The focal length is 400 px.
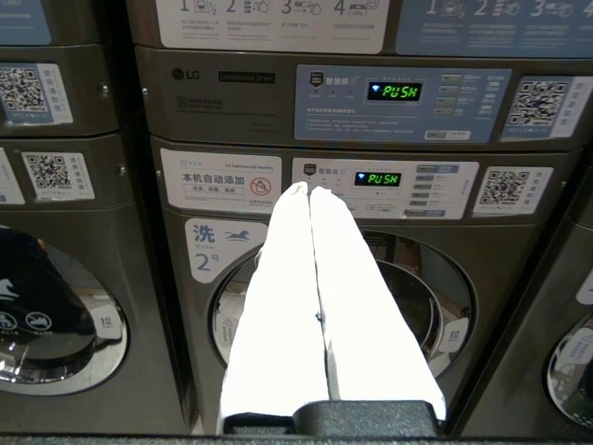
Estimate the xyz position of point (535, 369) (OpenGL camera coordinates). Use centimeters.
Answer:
(51.5, -31.7, -89.7)

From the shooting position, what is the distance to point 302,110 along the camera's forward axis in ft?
1.857

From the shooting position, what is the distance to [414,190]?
2.113 ft

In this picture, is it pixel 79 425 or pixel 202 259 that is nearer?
pixel 202 259

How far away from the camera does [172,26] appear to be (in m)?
0.507

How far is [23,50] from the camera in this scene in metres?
0.526

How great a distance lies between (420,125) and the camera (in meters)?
0.581

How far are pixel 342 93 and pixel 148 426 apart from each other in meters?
1.029

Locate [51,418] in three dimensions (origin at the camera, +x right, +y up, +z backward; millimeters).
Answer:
(-666, -534, -1050)

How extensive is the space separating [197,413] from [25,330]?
56.3 cm

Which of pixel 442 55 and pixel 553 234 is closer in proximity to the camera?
pixel 442 55

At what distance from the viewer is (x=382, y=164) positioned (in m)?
0.616

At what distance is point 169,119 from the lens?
58.0 centimetres

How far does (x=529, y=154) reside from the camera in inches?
24.59

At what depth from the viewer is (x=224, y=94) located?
55.5 centimetres

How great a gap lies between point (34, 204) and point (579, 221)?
0.928 m

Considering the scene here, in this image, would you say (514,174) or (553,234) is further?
(553,234)

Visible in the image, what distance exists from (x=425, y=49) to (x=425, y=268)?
0.387 meters

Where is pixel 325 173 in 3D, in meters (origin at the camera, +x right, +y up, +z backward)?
(0.044, 0.075, -0.623)

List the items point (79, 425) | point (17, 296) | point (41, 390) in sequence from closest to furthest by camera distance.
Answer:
point (17, 296)
point (41, 390)
point (79, 425)

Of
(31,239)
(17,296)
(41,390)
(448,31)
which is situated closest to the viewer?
(448,31)

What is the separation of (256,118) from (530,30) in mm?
363

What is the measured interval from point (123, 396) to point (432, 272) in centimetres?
81.4
